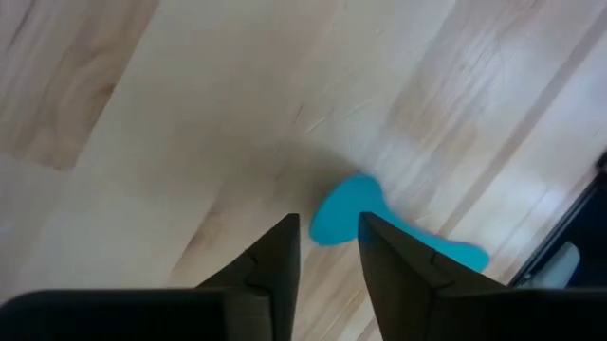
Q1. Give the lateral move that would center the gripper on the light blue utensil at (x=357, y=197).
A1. 1.4 cm to the right

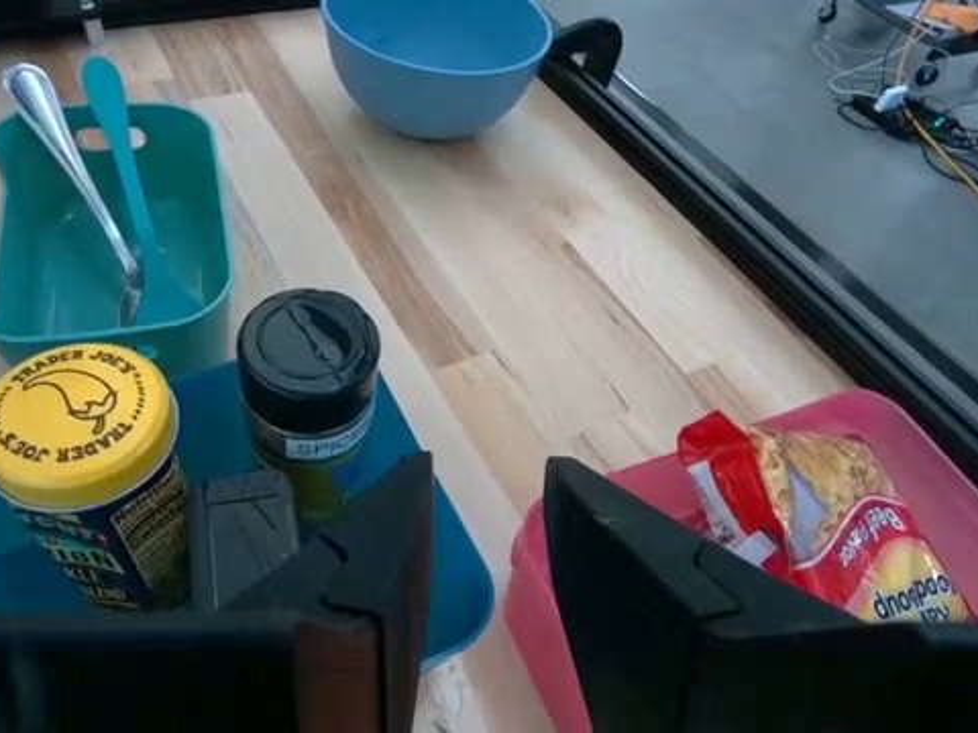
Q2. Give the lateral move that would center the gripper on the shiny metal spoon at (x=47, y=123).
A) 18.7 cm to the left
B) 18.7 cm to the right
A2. A

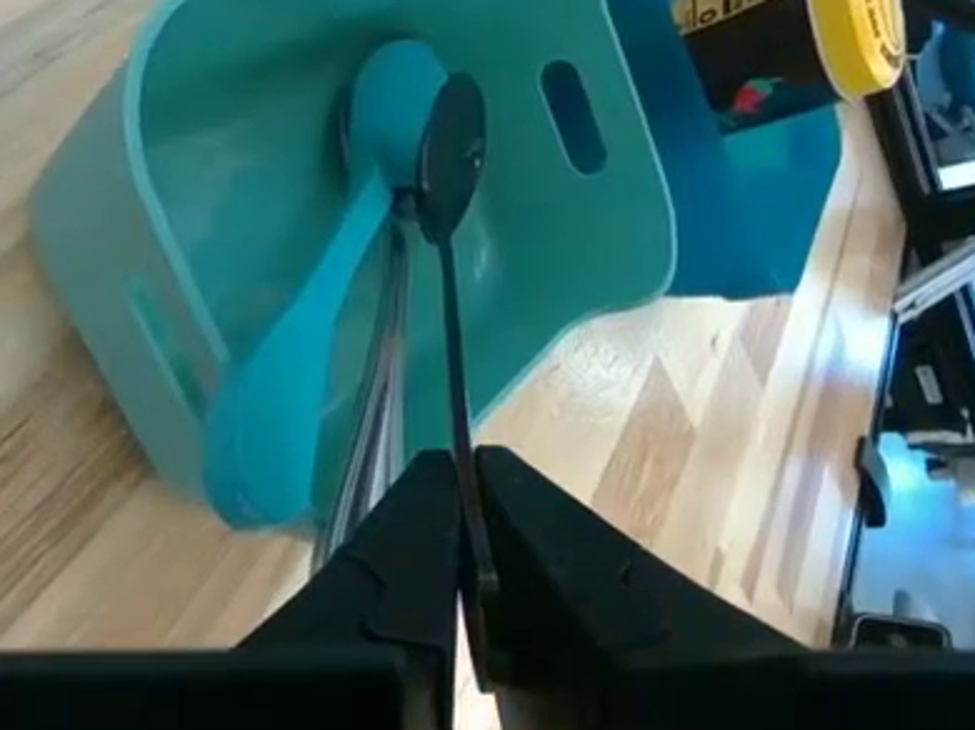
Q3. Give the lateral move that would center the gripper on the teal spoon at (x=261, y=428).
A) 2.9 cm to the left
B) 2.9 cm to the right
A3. A

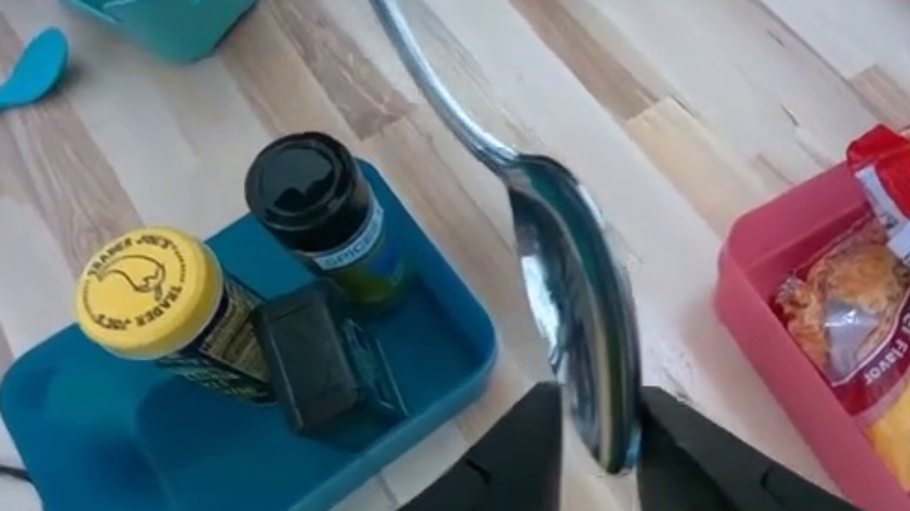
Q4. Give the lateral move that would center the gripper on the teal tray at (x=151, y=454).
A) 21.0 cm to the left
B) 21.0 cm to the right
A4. A

